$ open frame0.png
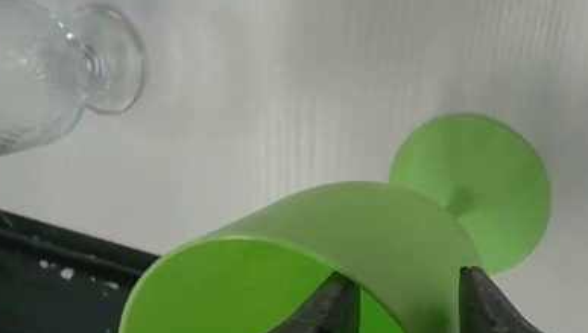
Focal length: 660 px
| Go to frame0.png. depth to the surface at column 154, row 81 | 36.3 cm |
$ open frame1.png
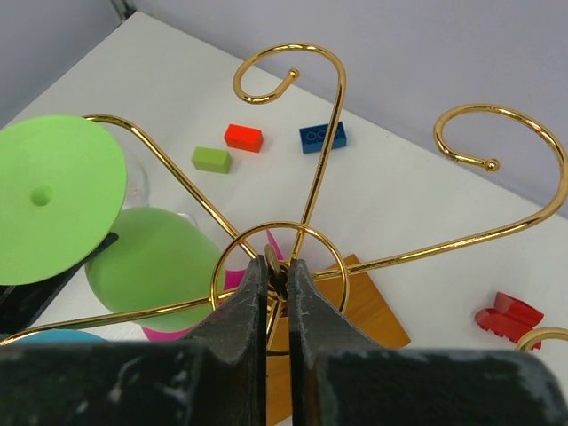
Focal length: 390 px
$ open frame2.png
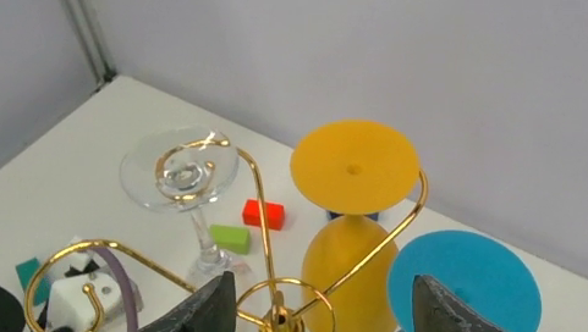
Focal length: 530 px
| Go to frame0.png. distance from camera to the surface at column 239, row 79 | 33.5 cm |
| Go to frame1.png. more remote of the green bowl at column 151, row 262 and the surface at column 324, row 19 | the surface at column 324, row 19 |
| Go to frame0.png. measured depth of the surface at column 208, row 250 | 15.2 cm |
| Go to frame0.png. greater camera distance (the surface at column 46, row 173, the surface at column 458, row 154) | the surface at column 46, row 173 |
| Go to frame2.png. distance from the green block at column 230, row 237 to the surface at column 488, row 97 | 35.0 cm |
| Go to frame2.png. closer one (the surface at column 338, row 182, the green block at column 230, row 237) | the surface at column 338, row 182 |
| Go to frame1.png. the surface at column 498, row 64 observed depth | 39.8 cm |
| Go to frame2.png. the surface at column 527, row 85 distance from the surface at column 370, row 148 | 30.6 cm |
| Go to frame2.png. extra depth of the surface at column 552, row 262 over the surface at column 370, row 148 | 34.2 cm |
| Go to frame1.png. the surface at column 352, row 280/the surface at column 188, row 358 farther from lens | the surface at column 352, row 280 |
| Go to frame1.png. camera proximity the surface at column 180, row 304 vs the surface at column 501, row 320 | the surface at column 180, row 304 |
